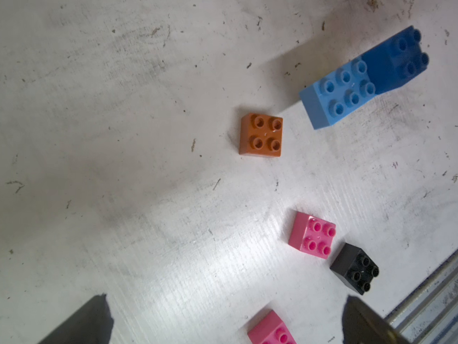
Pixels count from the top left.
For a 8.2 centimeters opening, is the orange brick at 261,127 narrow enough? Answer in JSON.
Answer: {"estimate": true}
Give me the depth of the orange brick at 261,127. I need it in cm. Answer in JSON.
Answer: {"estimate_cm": 19.1}
